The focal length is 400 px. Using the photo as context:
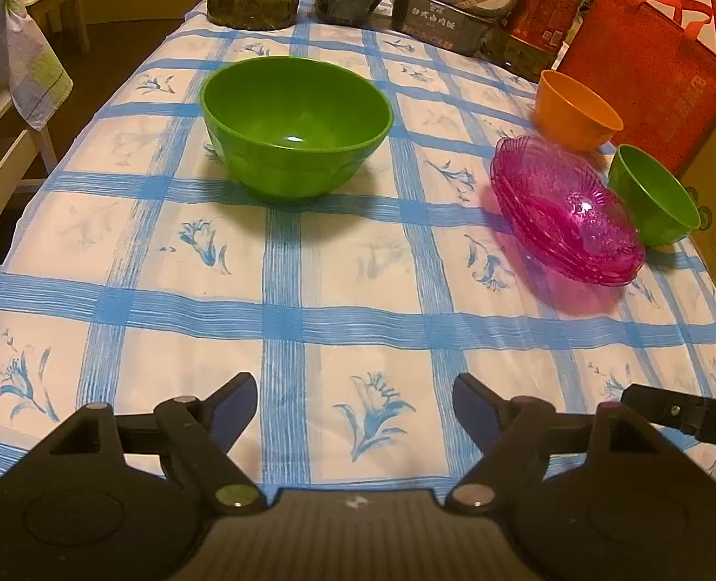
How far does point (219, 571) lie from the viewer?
4.2 cm

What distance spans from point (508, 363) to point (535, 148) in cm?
24.6

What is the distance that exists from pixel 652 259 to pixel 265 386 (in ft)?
1.577

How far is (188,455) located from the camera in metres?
0.071

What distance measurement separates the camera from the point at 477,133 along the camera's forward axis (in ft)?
1.493

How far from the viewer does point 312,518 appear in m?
0.055

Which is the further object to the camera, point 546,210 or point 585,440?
point 546,210

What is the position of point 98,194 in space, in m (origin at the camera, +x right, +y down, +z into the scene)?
(-0.211, -0.077, 0.272)

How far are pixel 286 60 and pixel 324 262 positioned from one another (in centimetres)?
18.9

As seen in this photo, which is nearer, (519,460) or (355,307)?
(519,460)

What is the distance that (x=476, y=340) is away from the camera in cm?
28.2

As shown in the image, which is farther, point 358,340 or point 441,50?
point 441,50

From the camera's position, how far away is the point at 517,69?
654 millimetres

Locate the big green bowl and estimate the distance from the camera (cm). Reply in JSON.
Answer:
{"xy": [296, 126], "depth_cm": 34.1}

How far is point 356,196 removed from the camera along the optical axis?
1.104 ft

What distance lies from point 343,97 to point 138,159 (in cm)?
19.0

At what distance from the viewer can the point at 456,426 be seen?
240 millimetres

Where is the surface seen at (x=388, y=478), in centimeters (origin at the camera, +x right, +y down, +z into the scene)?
(1.8, 10.7, 21.1)
